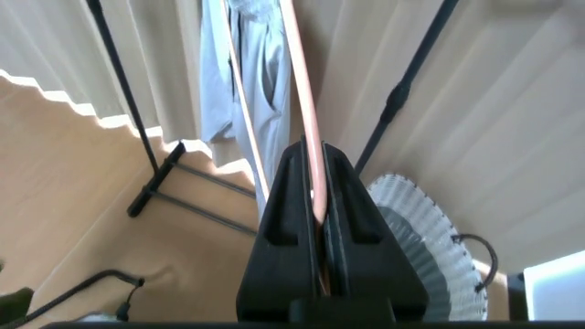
1. need distance pixel (152, 297) to pixel (531, 206)
Report lengths in cm. Round it.
About 128 centimetres.
2. the camera and pixel (152, 297) less than 60 centimetres apart? (yes/no)
No.
3. Estimate the real-world distance between pixel (62, 43) and pixel (418, 105). Report lengths in cm. Round it.
About 121 centimetres.
4. Find the distance between pixel (531, 206) and the camera. Report lengths in cm. Round it.
About 90 centimetres.
5. What's the 3D distance pixel (515, 19) to pixel (516, 199)? Report lengths in cm. Round it.
About 59 centimetres.
6. what depth is pixel (140, 128) at
Report lengths in cm. Round it.
About 115 centimetres.
7. what depth is pixel (516, 199) at
Report lengths in cm. Round it.
About 89 centimetres.
8. From the camera's point of view, is pixel (418, 105) more than 34 centimetres away? (yes/no)
Yes.
